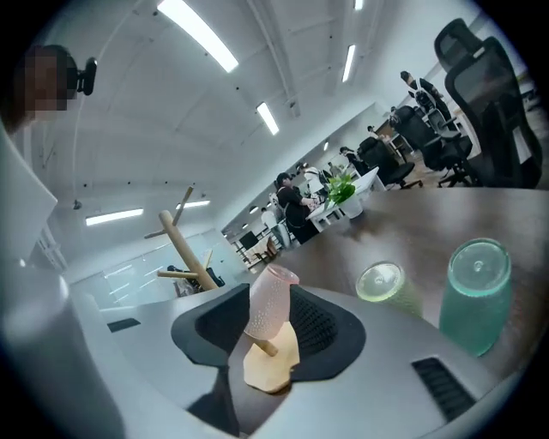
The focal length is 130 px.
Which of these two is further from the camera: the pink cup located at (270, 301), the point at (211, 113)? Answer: the point at (211, 113)
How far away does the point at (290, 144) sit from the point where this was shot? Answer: 4.07 metres
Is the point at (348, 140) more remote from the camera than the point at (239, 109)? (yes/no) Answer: yes
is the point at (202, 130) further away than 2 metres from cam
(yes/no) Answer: yes
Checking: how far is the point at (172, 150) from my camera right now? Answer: 2.35 metres
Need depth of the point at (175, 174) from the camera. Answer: 3.01 metres
